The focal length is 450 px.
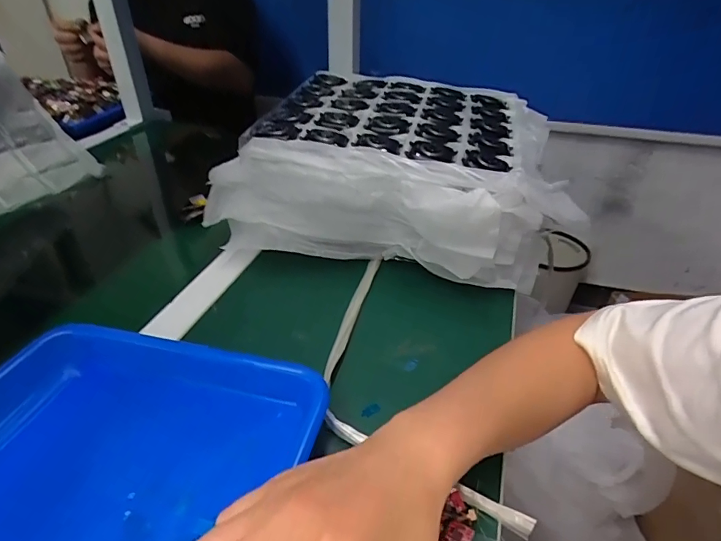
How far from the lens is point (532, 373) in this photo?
327 millimetres

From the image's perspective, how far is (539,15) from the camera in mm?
419

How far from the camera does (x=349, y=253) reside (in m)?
0.504

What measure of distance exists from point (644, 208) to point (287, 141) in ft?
3.117

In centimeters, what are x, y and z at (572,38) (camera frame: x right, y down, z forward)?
(23.3, -25.5, 49.8)

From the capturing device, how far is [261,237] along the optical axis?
48.5 centimetres

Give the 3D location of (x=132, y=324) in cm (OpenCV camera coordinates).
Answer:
(-74.3, 17.7, 147.8)

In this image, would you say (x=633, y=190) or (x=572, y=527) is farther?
(x=633, y=190)

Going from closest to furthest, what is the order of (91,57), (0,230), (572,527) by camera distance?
(572,527)
(0,230)
(91,57)

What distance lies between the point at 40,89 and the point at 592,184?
1.159 m

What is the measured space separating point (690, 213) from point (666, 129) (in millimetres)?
266

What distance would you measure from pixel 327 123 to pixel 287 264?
159mm

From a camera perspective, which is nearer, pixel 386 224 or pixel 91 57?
pixel 386 224

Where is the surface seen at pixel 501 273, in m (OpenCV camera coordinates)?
(0.146, 0.003, 0.468)

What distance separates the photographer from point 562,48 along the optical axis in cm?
52.1

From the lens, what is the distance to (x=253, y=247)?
1.590 feet

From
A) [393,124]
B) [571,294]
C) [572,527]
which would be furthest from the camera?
[571,294]

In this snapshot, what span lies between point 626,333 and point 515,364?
0.248 feet

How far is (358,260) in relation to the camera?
1.671 feet

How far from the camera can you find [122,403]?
1.109 ft

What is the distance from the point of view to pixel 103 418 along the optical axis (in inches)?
13.05

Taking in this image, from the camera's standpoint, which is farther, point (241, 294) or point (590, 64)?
point (590, 64)

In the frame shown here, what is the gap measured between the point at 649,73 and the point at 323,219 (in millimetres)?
544
